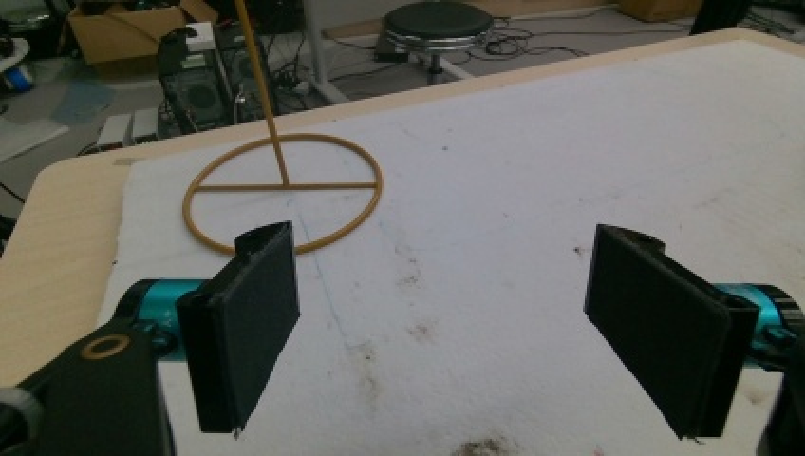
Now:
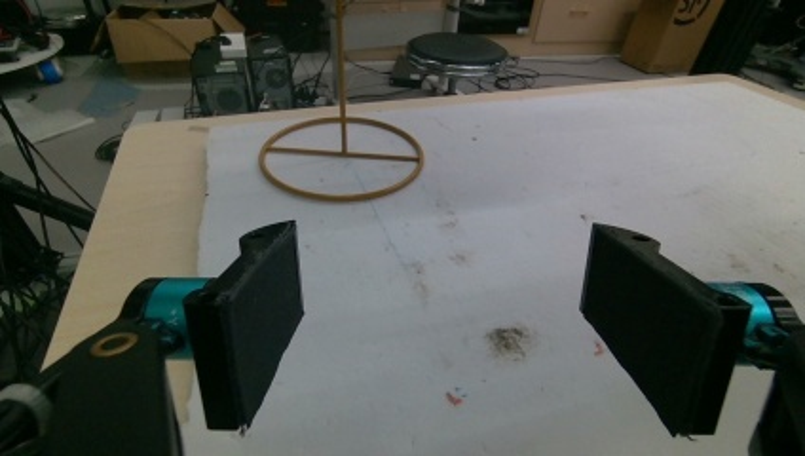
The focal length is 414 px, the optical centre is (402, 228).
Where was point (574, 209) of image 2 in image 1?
[566, 240]
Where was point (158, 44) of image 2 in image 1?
[127, 40]
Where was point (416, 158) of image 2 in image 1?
[373, 184]
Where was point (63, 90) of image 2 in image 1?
[35, 97]
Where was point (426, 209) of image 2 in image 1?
[382, 259]
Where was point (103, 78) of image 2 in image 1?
[76, 81]
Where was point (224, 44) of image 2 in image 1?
[190, 36]
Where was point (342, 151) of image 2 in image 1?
[284, 183]
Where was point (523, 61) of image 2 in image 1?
[514, 22]
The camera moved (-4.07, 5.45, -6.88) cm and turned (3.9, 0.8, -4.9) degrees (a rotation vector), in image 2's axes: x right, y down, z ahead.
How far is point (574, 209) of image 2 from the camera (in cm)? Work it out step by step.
Same point in image 1: (566, 240)
Lens distortion: small
Without the rotation = (566, 240) rotated by (-3.9, -0.8, 4.9) degrees = (557, 282)
Disparity in y = 282 - 209 = 73 px
Pixels from centre = 282 - 228 = 54 px
Depth = (focal length × move down - pixels from centre × move ahead) / disparity = (414 × 5.45 - 54 × (-6.88)) / 73 = (2256.3 - (-371.52)) / 73 = 2627.82 / 73 = 36.0 cm
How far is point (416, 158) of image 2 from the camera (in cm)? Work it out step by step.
Same point in image 1: (373, 184)
Lens distortion: small
Without the rotation = (373, 184) rotated by (-3.9, -0.8, 4.9) degrees = (370, 210)
Disparity in y = 210 - 158 = 52 px
Pixels from centre = 210 - 228 = -18 px
Depth = (focal length × move down - pixels from centre × move ahead) / disparity = (414 × 5.45 - (-18) × (-6.88)) / 52 = (2256.3 - 123.84) / 52 = 2132.46 / 52 = 41.0 cm
